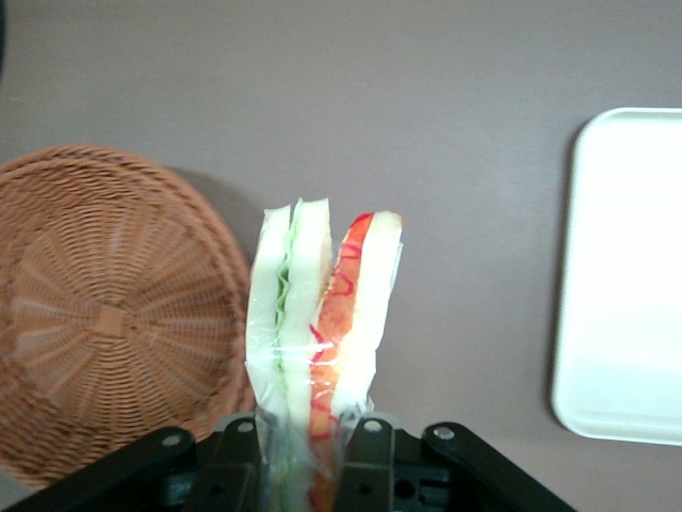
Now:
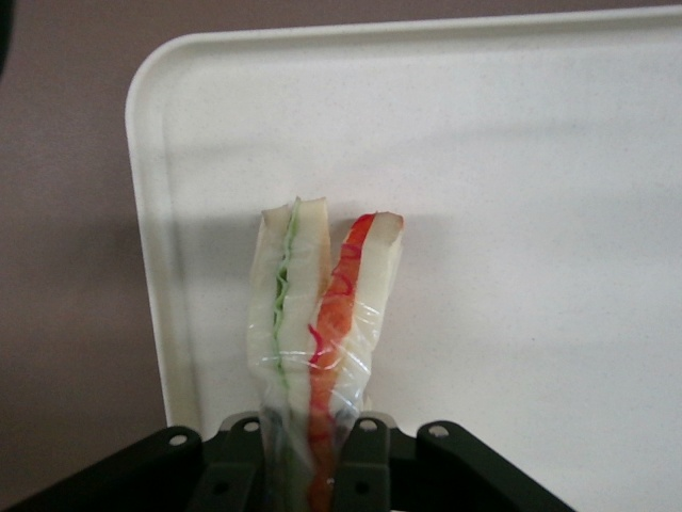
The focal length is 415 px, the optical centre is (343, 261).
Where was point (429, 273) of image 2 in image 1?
out of view
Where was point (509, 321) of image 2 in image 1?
out of view
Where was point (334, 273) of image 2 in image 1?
moved
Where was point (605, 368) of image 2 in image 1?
out of view
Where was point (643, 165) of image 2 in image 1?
out of view
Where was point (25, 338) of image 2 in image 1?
[470, 262]
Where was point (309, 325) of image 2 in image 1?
moved
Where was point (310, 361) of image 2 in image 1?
moved
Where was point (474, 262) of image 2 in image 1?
out of view
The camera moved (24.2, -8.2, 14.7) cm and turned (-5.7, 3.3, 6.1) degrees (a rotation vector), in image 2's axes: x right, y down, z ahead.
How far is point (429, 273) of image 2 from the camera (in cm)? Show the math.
In image 1: out of view, so can't triangulate
Depth by eye ≈ 19.0 cm
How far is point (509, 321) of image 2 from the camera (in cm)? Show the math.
In image 1: out of view, so can't triangulate
Depth by eye ≈ 19.3 cm
